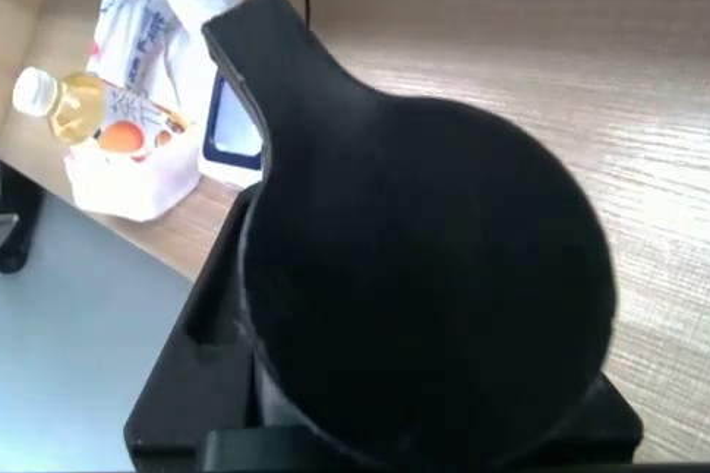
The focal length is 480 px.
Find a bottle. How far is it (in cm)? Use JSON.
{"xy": [91, 109], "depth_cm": 42.2}
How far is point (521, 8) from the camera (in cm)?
34.7
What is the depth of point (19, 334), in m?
2.043
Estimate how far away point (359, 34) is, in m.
0.427
